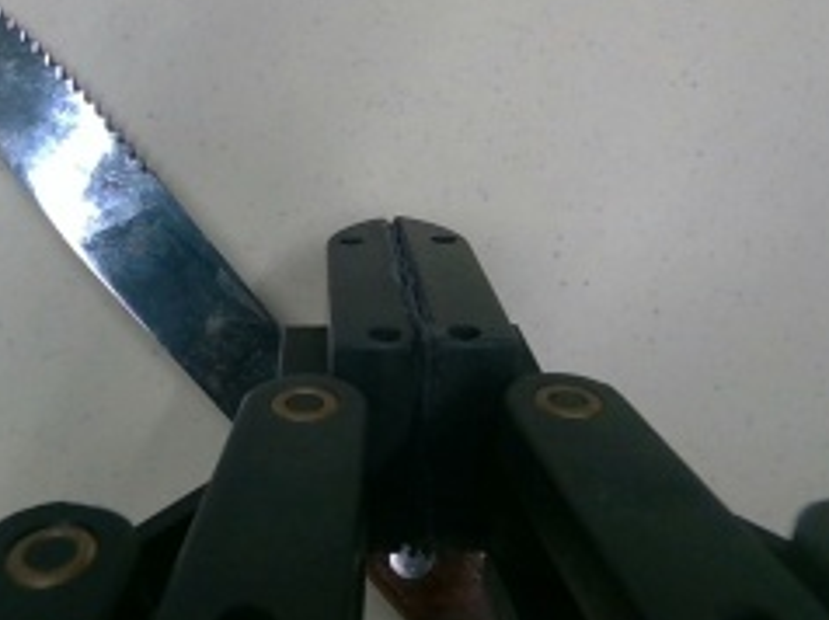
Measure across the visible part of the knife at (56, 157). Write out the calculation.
Actual size ≈ 1.5 cm
Edges: (25, 184), (102, 118)
Apparent size = √((102 - 25)² + (184 - 118)²) = 101 px
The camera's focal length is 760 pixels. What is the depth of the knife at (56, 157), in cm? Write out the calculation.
Distance = focal length × actual size / apparent size = 760 × 1.5 / 101 = 11.3 cm
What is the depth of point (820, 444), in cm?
11.4
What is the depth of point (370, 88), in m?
0.112
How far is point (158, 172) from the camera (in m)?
0.111
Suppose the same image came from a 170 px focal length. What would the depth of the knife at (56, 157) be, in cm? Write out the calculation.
Distance = focal length × actual size / apparent size = 170 × 1.5 / 101 = 2.5 cm
